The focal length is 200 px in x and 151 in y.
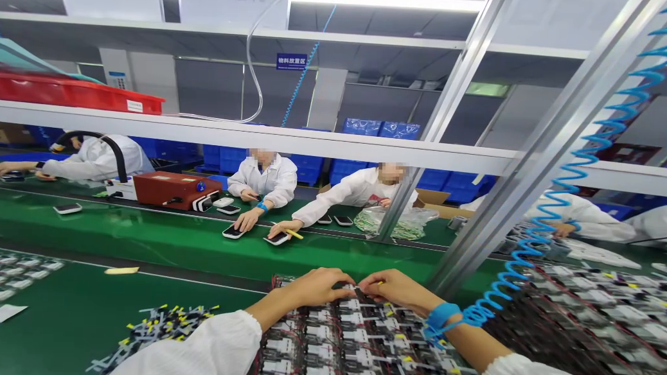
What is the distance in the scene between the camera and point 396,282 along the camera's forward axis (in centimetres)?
35.4

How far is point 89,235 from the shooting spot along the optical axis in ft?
2.347

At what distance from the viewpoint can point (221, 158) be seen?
353.6 cm

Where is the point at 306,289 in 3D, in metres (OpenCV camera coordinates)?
(-0.045, 0.225, 0.328)

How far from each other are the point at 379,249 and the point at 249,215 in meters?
0.570

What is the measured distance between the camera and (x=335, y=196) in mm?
929

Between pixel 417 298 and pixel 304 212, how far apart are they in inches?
20.50

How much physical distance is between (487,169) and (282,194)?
756mm

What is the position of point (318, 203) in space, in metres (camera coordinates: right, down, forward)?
(-0.065, 0.088, 0.851)

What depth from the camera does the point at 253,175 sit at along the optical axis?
44.08 inches

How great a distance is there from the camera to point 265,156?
0.990 meters

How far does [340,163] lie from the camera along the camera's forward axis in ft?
12.582

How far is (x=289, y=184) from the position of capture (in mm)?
1020

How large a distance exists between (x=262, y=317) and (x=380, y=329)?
214 millimetres

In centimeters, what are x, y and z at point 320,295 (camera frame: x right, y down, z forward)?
(-2.3, 24.2, 33.7)

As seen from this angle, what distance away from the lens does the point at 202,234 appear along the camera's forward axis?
27.01 inches
